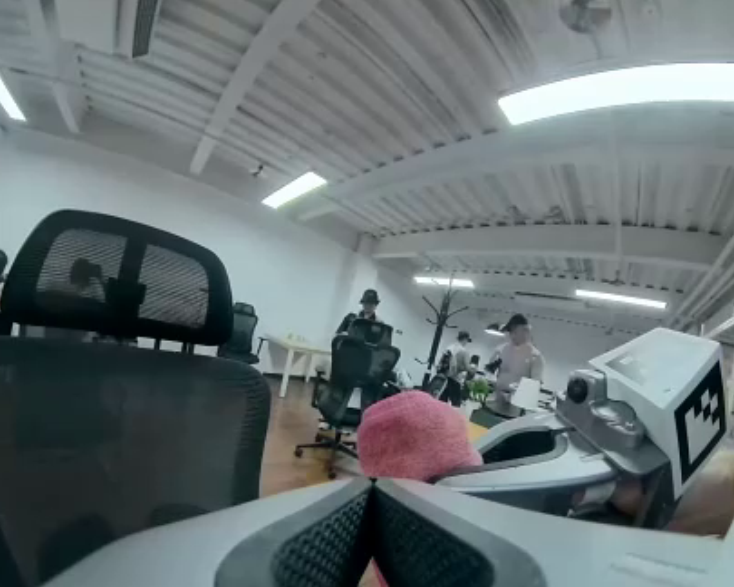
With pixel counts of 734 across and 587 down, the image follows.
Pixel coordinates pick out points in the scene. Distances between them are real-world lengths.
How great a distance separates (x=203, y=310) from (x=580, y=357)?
17.956 ft

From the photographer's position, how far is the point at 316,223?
14.278ft

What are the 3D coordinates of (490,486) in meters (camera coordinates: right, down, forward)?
(0.063, 0.094, 0.108)

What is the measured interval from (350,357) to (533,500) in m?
1.77

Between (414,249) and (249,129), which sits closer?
(249,129)

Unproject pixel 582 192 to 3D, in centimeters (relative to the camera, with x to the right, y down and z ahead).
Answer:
(195.2, -101.3, 215.1)

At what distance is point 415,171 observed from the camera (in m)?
2.50

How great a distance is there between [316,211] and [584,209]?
318.8cm

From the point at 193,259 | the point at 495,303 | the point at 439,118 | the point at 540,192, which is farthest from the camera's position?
the point at 495,303

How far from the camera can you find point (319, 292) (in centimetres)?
442.9

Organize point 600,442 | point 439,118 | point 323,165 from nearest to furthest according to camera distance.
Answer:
point 600,442 < point 439,118 < point 323,165

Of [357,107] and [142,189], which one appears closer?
[357,107]

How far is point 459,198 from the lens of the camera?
305.5 centimetres

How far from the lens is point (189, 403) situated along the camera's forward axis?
340mm

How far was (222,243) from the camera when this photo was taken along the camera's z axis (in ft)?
11.48

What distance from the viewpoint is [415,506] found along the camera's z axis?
2.80 inches

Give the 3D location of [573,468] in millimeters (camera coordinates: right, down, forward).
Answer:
(113, 88, 106)

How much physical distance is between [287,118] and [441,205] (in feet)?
6.40

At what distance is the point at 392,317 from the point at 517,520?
4.69m

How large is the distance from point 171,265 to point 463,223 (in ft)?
12.20

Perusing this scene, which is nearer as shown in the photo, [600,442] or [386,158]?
[600,442]

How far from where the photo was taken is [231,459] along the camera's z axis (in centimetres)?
35.3

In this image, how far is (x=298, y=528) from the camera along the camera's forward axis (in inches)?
2.30
